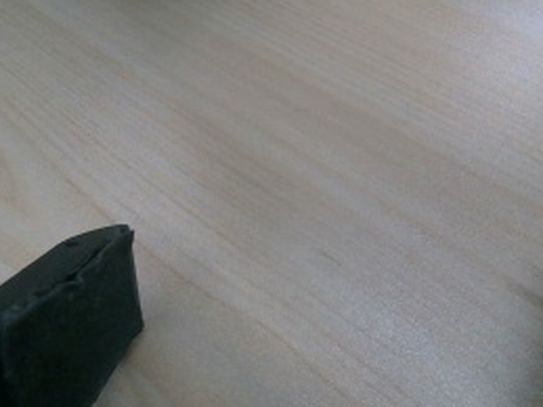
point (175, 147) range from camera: 12.1 cm
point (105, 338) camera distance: 7.4 cm
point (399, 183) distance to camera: 11.1 cm
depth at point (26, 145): 12.5 cm
